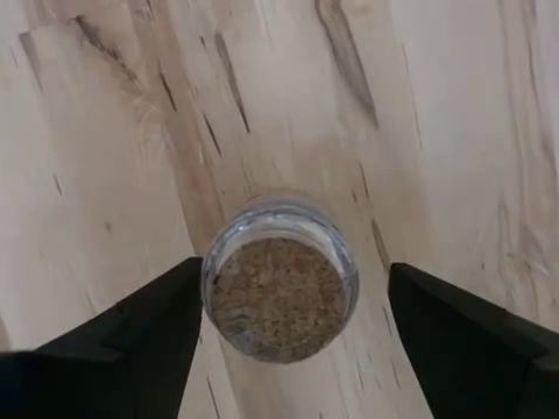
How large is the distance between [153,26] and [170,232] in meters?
0.075

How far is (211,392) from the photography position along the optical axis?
15.6 centimetres

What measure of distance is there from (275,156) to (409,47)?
60 mm

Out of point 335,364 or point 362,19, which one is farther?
point 335,364

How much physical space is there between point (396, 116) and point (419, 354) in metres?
0.082

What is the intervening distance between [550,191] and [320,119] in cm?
8.7

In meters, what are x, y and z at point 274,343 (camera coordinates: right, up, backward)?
(-0.001, -0.033, -0.092)

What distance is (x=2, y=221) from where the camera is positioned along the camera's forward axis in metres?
0.146

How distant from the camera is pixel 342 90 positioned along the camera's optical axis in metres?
0.135

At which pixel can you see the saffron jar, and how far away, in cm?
[280, 277], 8.8 cm

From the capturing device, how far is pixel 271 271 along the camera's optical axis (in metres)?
0.088

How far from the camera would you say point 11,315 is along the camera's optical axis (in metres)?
0.153

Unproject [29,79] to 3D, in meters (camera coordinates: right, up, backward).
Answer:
(-0.094, 0.049, -0.137)

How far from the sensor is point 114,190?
143mm

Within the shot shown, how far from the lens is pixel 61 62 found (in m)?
0.136

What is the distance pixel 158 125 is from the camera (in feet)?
0.455
